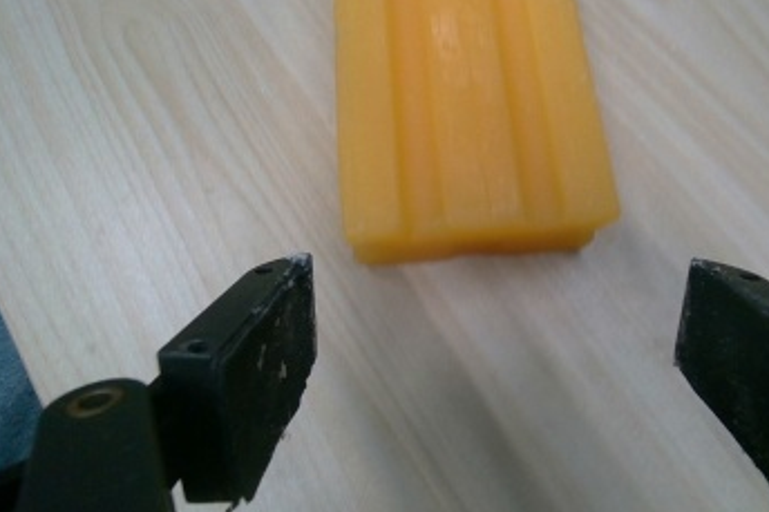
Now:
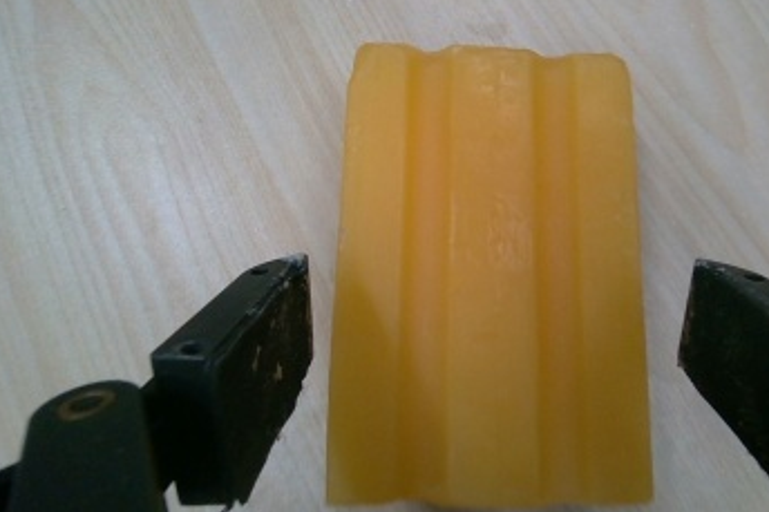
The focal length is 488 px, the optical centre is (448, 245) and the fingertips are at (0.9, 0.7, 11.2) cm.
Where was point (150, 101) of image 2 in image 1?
[160, 0]
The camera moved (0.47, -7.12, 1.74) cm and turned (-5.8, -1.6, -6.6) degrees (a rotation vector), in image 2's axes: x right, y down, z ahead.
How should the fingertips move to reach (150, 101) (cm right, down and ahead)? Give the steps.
Match in image 1: (160, 0)
Lens distortion: small
With the camera's turn undone = (160, 0) rotated by (5.8, 1.6, 6.6) degrees = (195, -94)
Disparity in y = -94 − 101 = -195 px
Pixels from centre = -94 − 245 = -339 px
Depth = (focal length × move down − pixels from centre × move ahead) / disparity = (488 × (-7.12) − (-339) × 1.74) / (-195) = (-3474.56 − (-589.86)) / (-195) = -2884.7 / (-195) = 14.8 cm
Right of the camera = (x − centre x) × depth / focal length = (150 − 448) × 14.8 / 488 = -9.0 cm
Down from the camera = (y − centre y) × depth / focal length = (101 − 245) × 14.8 / 488 = -4.4 cm
From the fingertips = (right, down, depth) − fingertips = (-9.0, -4.4, 14.8) − (0.9, 0.7, 11.2) = (-9.9, -5.1, 3.6) cm
Between the fingers? no
